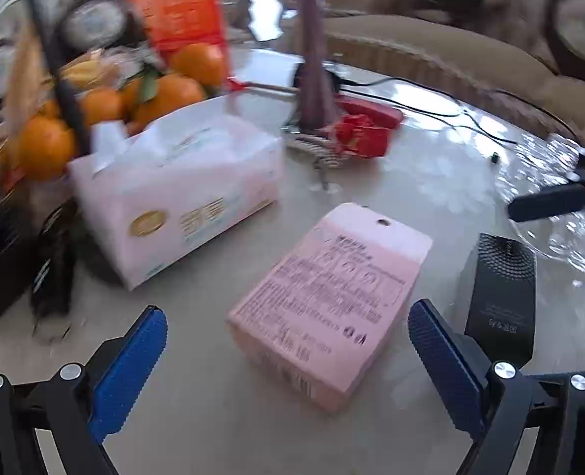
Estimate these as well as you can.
Estimate depth: the spot at pixel x=387, y=148. Reply in plain English.

About 271 millimeters from the camera.

between the spot at pixel x=296, y=354 and the spot at pixel x=177, y=206 which is further from camera
Reply in plain English.

The more distant is the spot at pixel x=177, y=206.

What's the spatial distance between the spot at pixel x=404, y=375 and the spot at pixel x=141, y=94? Reply in plain English.

Best guess: 328 millimeters.

Which sits closer to the camera, the spot at pixel x=141, y=94 or the spot at pixel x=404, y=375, in this frame? Reply in plain English.

It's the spot at pixel x=404, y=375.

Measure how far the spot at pixel x=296, y=354 and the spot at pixel x=405, y=12 are from each other. Reply in plain English.

Approximately 1531 millimeters.

Depth ordering question: the spot at pixel x=315, y=91 in front of the spot at pixel x=405, y=12 relative to the camera?

Yes

Say how far the spot at pixel x=387, y=148 is from the spot at pixel x=315, y=91. Reply in plain English.

They're about 100 millimeters apart.

